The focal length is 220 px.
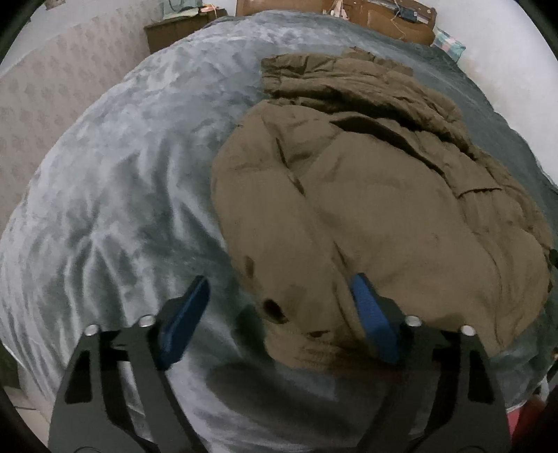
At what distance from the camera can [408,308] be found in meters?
0.099

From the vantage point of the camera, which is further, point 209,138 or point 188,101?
point 188,101

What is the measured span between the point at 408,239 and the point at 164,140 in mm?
289

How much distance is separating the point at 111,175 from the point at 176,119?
0.127 metres

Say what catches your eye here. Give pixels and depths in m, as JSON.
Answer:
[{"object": "grey blanket", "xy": [122, 195], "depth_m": 0.198}]

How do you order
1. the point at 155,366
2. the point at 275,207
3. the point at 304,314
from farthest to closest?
the point at 275,207
the point at 304,314
the point at 155,366

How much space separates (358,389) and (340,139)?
211 millimetres

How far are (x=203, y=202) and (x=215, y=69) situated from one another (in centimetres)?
38.3

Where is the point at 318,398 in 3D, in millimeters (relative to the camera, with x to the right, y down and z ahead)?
(28, 125, 115)

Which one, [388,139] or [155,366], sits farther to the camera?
[388,139]

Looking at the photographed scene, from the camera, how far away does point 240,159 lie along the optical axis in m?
0.174

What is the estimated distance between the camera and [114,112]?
0.996ft

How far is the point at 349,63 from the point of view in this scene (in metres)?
0.304

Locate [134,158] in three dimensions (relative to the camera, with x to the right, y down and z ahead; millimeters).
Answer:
(-186, -84, 226)

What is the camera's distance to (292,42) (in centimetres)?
59.9

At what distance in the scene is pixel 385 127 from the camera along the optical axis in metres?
0.179

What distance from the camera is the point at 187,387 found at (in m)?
0.115

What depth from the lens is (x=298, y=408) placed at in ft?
0.364
